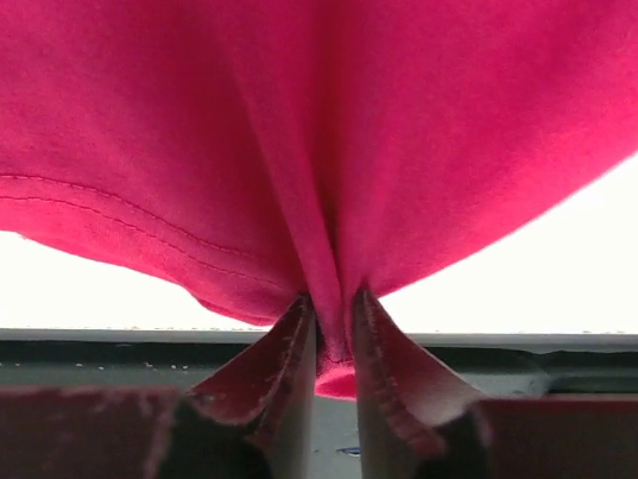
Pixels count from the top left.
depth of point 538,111 10.1 cm.
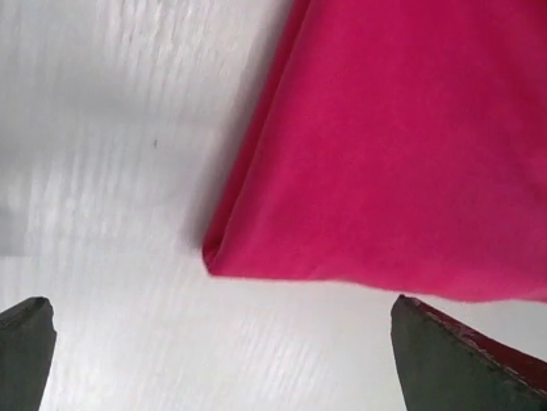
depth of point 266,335 23.6 cm.
